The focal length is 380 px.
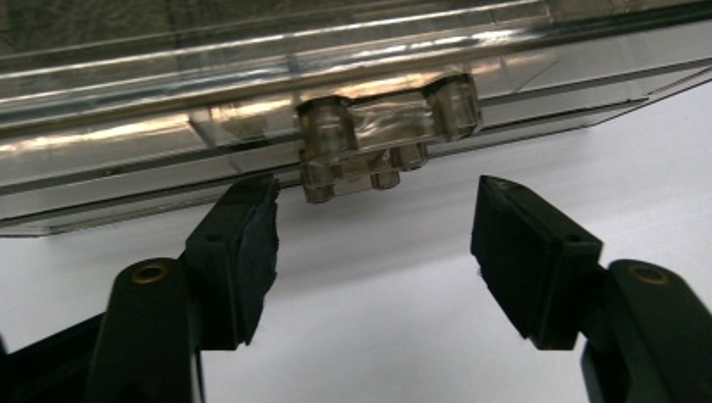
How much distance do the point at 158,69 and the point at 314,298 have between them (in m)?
0.111

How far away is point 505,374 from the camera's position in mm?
162

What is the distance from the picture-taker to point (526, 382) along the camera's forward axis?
162 millimetres

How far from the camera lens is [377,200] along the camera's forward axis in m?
0.159

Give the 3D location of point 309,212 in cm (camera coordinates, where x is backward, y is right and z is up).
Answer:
(-15.5, -1.9, -0.5)

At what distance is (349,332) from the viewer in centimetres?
15.4

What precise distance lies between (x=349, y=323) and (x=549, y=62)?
0.118 metres

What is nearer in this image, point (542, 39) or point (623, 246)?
point (542, 39)

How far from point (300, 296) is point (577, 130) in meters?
0.142

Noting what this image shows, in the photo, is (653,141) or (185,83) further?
(653,141)

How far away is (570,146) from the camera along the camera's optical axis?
6.71 inches

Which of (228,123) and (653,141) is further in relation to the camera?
(653,141)

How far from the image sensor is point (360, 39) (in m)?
0.065

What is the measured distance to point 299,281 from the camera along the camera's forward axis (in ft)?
0.501

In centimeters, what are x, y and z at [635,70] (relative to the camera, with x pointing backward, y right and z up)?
(-9.4, 6.9, 3.2)

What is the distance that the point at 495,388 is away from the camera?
161 mm

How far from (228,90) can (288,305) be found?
107 millimetres

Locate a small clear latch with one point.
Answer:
(386, 134)
